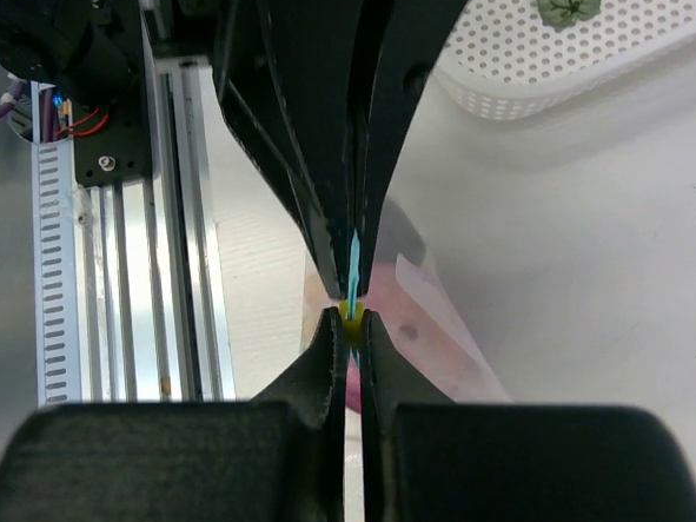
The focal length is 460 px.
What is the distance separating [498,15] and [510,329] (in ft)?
0.886

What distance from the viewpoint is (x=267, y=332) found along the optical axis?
378 mm

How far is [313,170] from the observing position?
12.3cm

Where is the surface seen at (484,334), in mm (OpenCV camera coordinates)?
(106, 57, 354)

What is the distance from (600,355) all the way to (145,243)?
38.3 centimetres

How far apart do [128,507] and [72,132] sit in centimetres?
48.2

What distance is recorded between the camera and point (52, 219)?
423mm

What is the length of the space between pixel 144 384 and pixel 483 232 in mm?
305

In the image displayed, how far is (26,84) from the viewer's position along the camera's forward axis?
45.6 centimetres

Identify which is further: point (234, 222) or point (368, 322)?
point (234, 222)

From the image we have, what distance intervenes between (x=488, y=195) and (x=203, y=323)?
0.848 feet

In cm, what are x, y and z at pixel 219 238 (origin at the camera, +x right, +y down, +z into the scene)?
(-11.0, -1.9, 39.9)

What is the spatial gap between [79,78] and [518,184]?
0.372 meters

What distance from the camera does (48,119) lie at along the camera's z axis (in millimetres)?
445

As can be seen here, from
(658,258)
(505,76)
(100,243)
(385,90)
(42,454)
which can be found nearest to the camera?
(42,454)

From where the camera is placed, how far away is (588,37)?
0.382 meters

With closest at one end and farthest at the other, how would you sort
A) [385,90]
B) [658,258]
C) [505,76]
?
[385,90]
[658,258]
[505,76]

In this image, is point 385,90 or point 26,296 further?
point 26,296

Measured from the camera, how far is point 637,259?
34.8cm

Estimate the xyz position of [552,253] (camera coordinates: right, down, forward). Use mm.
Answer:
(161, -5, 358)

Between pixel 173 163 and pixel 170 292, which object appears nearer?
pixel 170 292

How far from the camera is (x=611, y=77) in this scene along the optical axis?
14.71 inches

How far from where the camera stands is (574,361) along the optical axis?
34.2 cm
